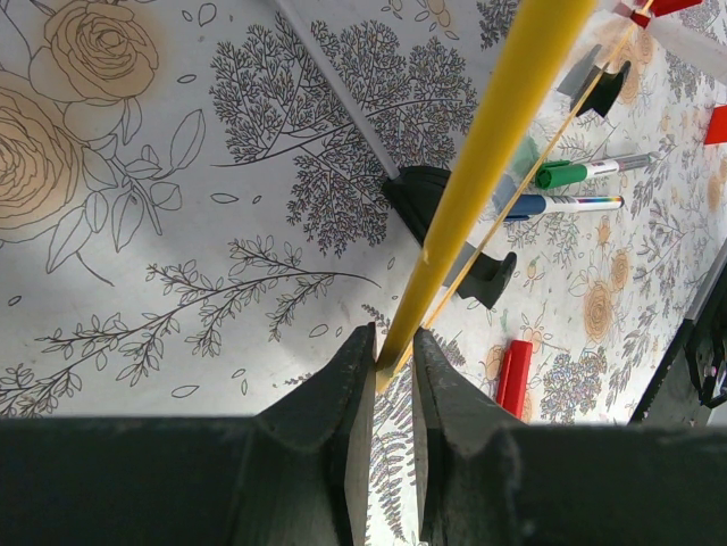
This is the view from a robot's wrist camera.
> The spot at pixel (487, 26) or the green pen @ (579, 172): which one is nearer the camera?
the spot at pixel (487, 26)
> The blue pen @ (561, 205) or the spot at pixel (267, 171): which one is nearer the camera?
the spot at pixel (267, 171)
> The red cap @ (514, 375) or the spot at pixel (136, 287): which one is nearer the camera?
the spot at pixel (136, 287)
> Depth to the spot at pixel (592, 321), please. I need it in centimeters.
32.0 centimeters
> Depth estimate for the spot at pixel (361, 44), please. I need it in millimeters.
193 millimeters
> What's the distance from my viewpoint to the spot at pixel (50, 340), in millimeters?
135 millimeters
